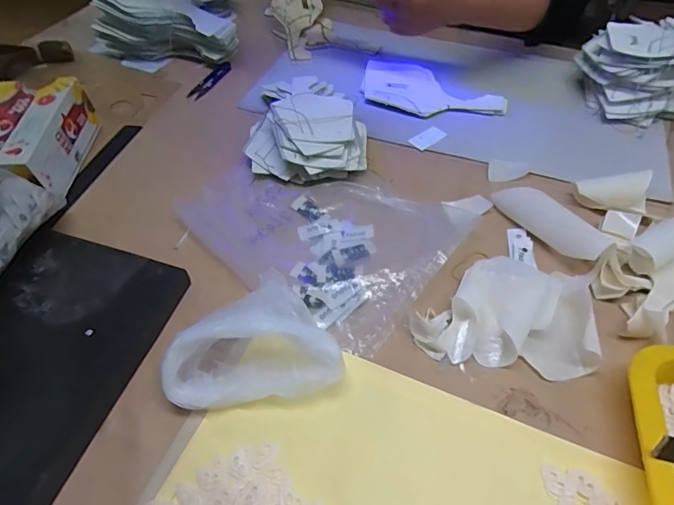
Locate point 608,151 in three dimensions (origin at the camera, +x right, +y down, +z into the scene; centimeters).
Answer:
(34.9, -13.0, 56.7)

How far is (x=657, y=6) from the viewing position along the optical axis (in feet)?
5.41

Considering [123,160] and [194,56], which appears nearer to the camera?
[123,160]

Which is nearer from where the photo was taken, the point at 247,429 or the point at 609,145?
the point at 247,429

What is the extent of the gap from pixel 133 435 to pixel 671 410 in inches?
16.85

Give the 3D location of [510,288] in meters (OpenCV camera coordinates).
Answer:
(0.156, 0.032, 0.398)

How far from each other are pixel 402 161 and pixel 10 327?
0.44 meters

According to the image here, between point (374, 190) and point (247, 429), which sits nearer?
point (247, 429)

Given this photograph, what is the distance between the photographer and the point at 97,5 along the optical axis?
636 millimetres

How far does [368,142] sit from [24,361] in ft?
1.41

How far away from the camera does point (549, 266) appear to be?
453 millimetres

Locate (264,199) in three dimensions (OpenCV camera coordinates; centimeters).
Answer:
(-8.4, -6.1, 51.2)

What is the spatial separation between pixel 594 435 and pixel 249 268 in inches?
13.31

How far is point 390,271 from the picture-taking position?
1.359 feet

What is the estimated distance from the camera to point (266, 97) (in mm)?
625

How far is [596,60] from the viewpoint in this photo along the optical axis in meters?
0.60

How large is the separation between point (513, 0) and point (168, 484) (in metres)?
0.67

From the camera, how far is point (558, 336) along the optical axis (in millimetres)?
395

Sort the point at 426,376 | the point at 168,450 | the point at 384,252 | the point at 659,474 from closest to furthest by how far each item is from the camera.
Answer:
the point at 659,474
the point at 168,450
the point at 426,376
the point at 384,252

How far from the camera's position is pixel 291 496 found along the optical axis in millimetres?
324

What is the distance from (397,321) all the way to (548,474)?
0.539 feet

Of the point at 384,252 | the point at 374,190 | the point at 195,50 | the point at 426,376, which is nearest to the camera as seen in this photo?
the point at 426,376

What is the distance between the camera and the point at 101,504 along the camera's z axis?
32.7cm
